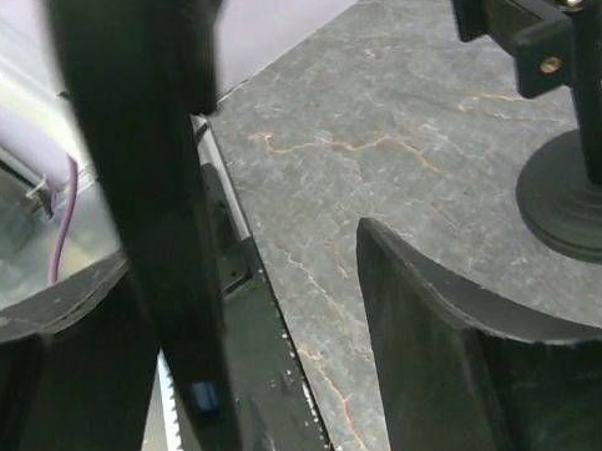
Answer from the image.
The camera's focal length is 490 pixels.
The distance from the fingertips to the small black wedge stand at (593,192) is 0.283 m.
